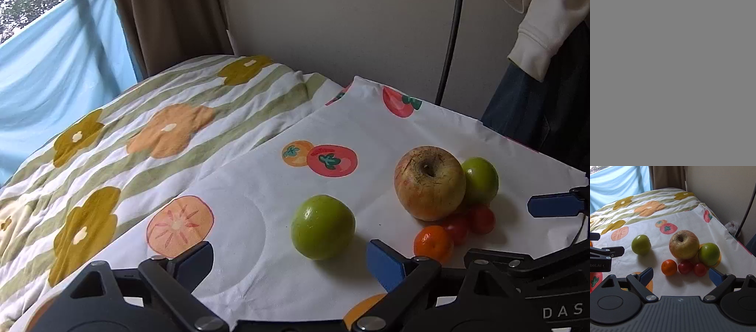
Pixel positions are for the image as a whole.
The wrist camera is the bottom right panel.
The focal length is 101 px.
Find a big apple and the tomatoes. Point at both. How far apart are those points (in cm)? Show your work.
Big apple: at (684, 244), depth ≈ 21.3 cm
Tomatoes: at (685, 267), depth ≈ 21.5 cm
Gap across the image ≈ 5.0 cm
Depth gap = 21.5 - 21.3 = 0.2 cm
Straight-line distance = sqrt(gap across the image^2 + depth gap^2) = sqrt(5.0^2 + 0.2^2) = 5.0 cm
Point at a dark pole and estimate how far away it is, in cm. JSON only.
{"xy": [751, 201], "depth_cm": 38.4}
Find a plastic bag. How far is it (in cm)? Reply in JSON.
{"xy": [731, 226], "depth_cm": 75.6}
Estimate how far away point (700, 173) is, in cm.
91.2
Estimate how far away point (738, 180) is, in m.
0.55
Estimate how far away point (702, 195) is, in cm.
106.6
